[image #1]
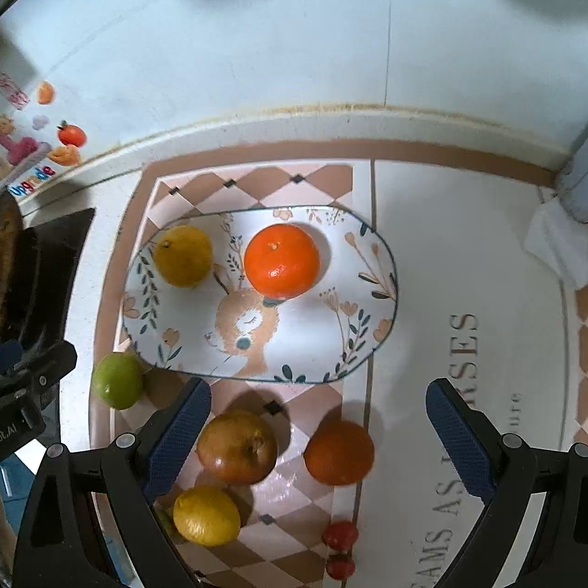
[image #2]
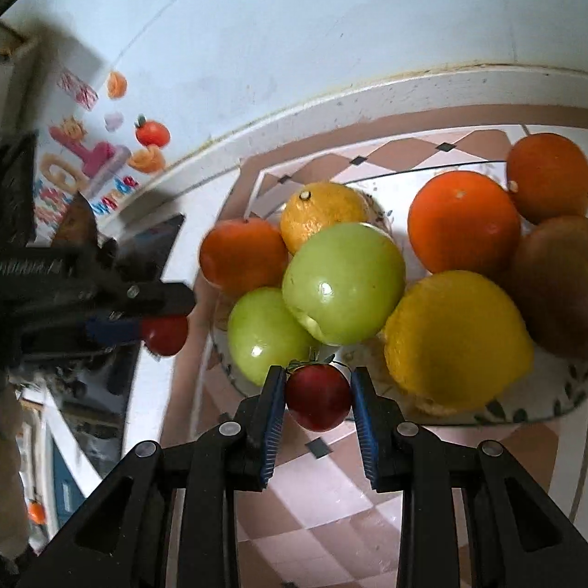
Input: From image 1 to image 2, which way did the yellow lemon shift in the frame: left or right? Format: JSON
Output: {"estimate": "right"}
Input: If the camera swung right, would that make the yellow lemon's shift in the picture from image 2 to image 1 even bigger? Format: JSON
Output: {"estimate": "yes"}
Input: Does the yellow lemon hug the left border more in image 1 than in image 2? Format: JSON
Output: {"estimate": "yes"}
